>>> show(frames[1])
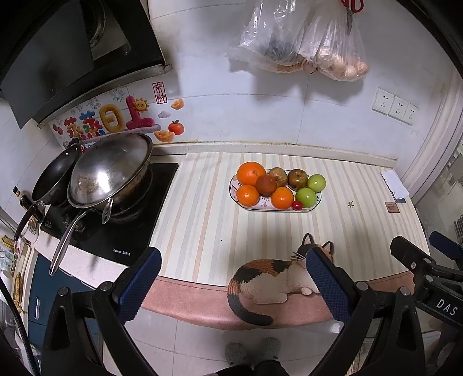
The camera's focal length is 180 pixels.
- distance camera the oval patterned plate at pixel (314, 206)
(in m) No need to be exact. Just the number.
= 0.46
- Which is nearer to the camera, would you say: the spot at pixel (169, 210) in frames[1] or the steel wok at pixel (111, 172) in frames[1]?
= steel wok at pixel (111, 172) in frames[1]
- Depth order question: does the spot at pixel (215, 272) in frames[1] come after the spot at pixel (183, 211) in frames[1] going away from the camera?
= no
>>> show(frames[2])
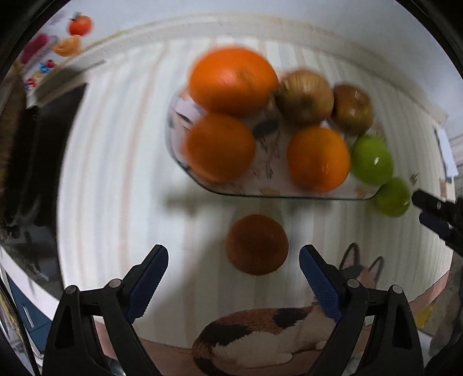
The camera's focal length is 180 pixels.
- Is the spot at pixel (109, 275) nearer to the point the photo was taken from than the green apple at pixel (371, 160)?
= no
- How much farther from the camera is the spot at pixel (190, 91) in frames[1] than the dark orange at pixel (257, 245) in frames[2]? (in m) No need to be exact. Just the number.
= 0.35
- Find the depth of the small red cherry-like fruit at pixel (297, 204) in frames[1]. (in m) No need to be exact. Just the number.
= 0.44
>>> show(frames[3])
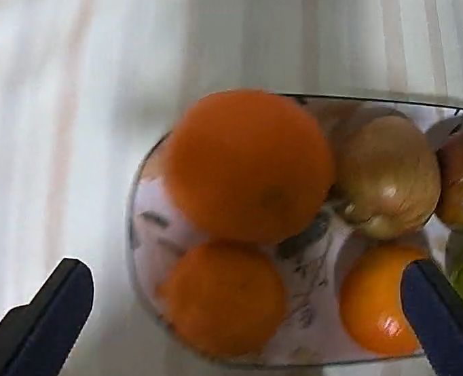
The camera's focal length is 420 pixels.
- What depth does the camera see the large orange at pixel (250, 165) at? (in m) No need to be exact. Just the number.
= 0.18
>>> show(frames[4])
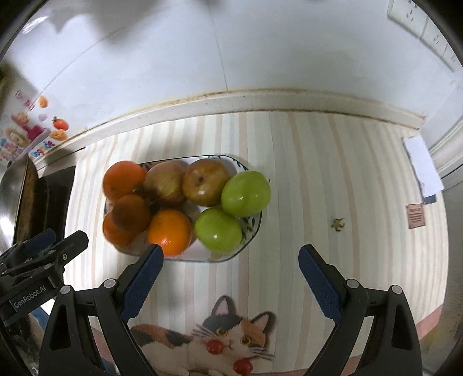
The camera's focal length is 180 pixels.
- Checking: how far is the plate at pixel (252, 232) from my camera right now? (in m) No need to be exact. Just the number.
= 0.23
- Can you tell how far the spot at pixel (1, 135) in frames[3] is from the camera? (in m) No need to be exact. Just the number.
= 0.25
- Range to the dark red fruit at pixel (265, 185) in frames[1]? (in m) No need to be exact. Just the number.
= 0.45
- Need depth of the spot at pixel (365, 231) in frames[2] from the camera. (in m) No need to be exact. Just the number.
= 0.18
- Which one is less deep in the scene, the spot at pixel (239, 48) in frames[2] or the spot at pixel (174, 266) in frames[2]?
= spot at pixel (239, 48) in frames[2]
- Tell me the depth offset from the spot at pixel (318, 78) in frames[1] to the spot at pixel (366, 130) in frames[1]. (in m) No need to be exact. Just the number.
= 0.10
